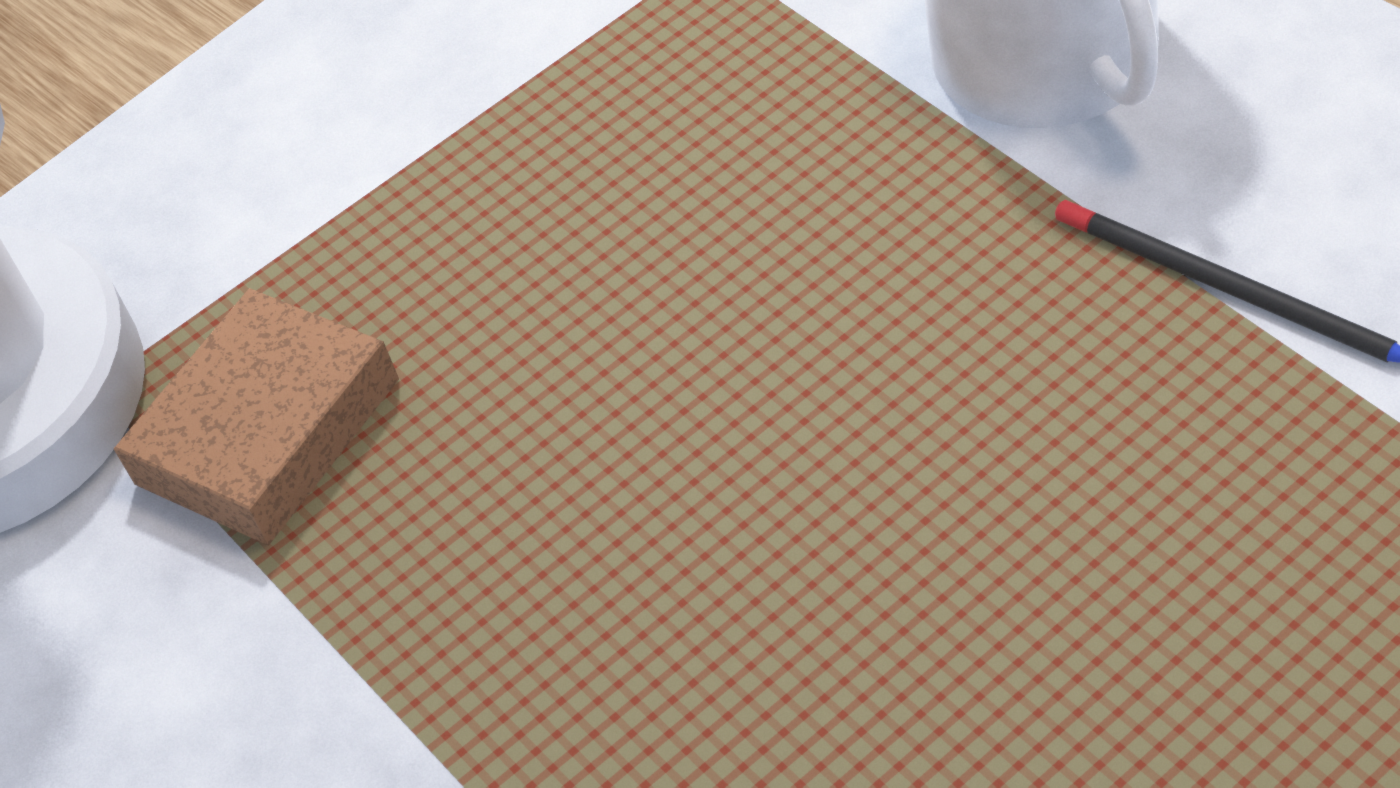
- sensor-to-pen located at (1230, 282) distance: 86 cm
- 3D distance between the pen located at (1230, 282) and the box located at (258, 415): 36 cm
- lens-to-box located at (258, 415) distance: 88 cm
- viewer distance to the surface at (574, 702): 81 cm
- farther of the surface at (13, 179) and the surface at (238, 363): The surface at (13, 179)
- foreground pick, the surface at (496, 757) vs the surface at (535, 228): The surface at (496, 757)
- the surface at (1126, 72) depth: 93 cm
- sensor-to-surface at (318, 372) distance: 88 cm
